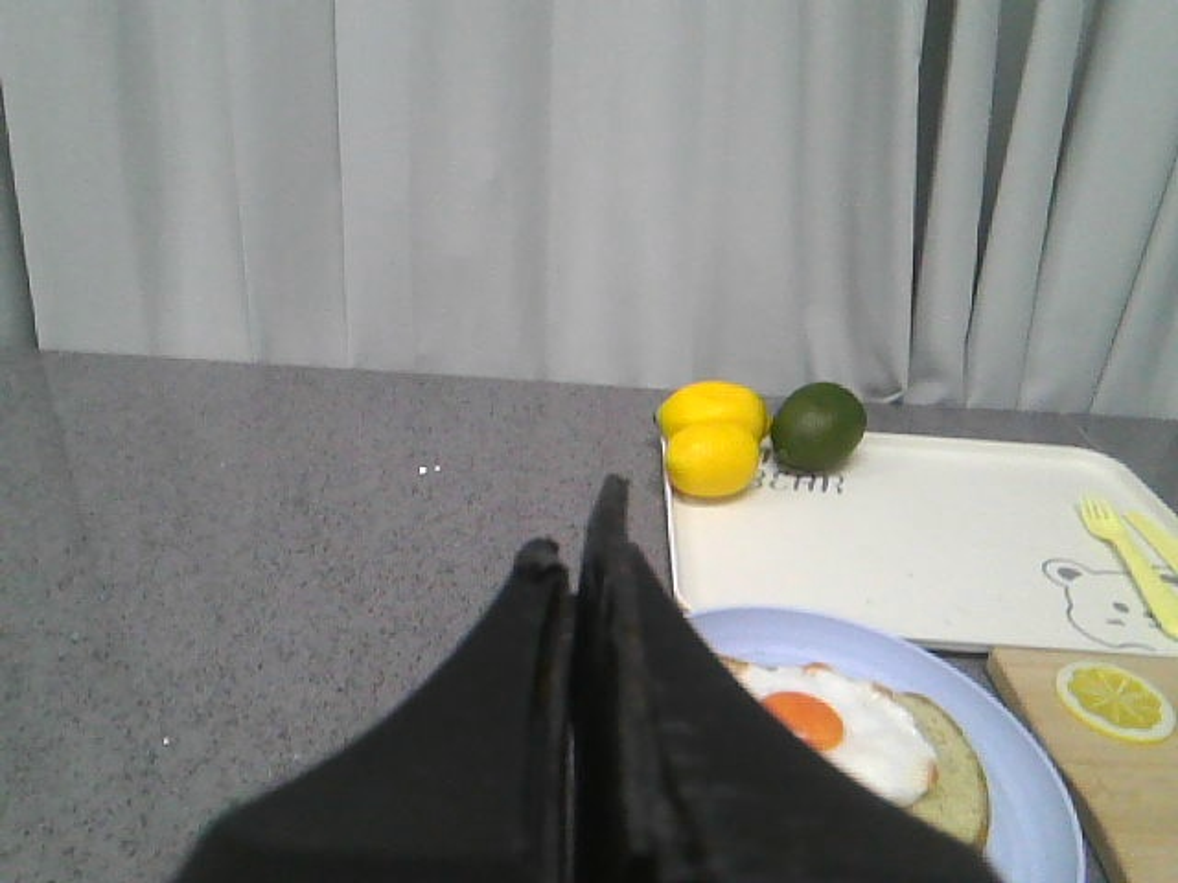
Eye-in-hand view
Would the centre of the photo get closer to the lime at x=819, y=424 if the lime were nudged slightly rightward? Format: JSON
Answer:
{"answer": "no"}
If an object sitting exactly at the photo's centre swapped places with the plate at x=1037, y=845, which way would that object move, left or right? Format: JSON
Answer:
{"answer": "right"}
